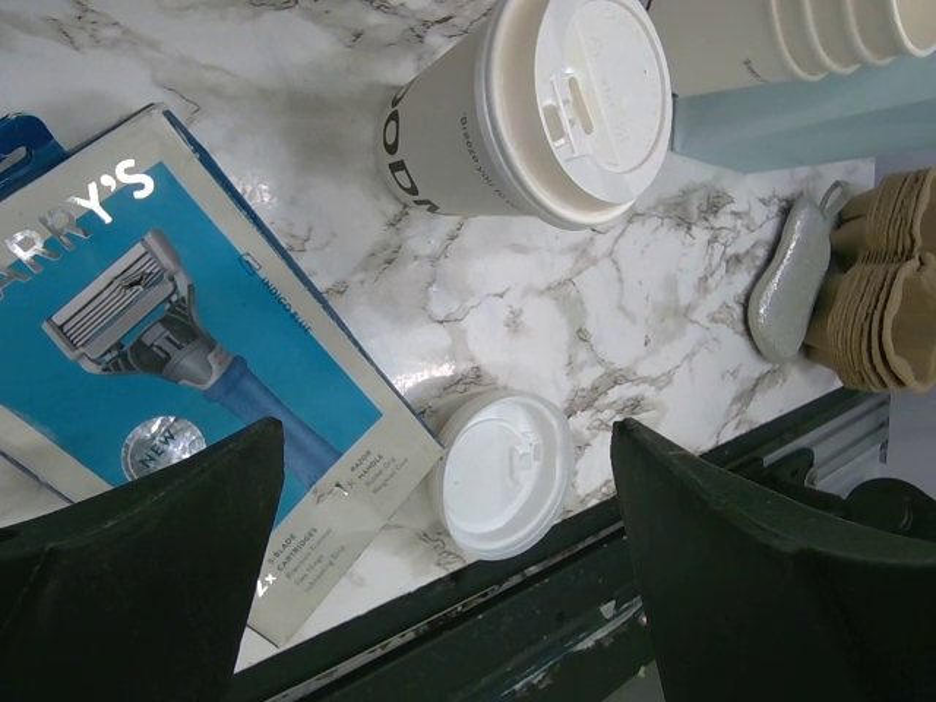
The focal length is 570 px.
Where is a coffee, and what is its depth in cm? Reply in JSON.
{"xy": [541, 110], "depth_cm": 18.0}
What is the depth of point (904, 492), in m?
0.45
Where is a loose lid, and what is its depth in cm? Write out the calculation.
Position in the image: (505, 471)
Endpoints: (479, 559), (521, 393)
Span in pixels = sqrt((521 - 479)**2 + (559 - 393)**2) = 171 px
True span ~ 9.1 cm
Distance = focal length * true span / span in pixels = 570 * 9.1 / 171 = 30.3 cm
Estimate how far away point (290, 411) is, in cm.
23.7
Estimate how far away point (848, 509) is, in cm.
46.0
